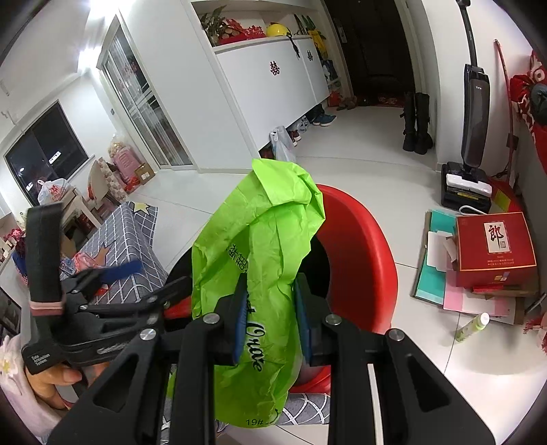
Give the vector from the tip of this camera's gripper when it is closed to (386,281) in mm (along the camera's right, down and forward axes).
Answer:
(147, 35, 105)

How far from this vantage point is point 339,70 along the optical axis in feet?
7.061

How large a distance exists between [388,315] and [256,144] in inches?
54.30

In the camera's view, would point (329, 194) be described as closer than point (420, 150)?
Yes

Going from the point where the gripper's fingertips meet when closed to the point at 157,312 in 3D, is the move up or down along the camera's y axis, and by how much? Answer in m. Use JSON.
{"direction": "down", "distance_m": 0.023}

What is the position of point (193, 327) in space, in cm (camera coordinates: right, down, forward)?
(-3.0, 3.9, 7.1)

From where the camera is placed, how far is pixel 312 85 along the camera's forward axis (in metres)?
1.794

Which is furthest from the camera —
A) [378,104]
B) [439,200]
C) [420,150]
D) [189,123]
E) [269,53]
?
[378,104]

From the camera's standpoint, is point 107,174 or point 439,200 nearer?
point 439,200

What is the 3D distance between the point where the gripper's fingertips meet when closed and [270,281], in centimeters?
2.2

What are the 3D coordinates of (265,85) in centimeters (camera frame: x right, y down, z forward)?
(-4.2, -104.3, 131.6)

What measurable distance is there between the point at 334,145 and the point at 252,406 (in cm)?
173.7

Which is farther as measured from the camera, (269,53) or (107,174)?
(107,174)

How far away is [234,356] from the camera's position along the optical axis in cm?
6.6

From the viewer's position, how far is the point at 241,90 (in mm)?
1177

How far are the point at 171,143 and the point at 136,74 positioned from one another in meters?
0.986

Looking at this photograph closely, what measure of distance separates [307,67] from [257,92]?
34.43 inches

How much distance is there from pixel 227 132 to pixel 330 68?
179.1 centimetres

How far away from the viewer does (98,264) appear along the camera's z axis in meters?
0.426

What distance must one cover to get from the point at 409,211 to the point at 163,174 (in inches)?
113.47

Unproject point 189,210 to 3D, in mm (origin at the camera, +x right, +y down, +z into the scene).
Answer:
(-653, -126, 1604)

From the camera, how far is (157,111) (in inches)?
70.99

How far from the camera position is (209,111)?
133.4 cm

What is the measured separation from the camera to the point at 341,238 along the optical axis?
0.288 m

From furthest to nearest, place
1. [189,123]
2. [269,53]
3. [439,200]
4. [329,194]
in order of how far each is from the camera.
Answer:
[189,123] > [269,53] > [439,200] > [329,194]

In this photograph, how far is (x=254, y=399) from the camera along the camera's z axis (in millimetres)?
92

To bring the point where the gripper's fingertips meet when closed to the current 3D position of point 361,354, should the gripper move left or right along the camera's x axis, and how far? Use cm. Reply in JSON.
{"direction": "right", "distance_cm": 3.0}
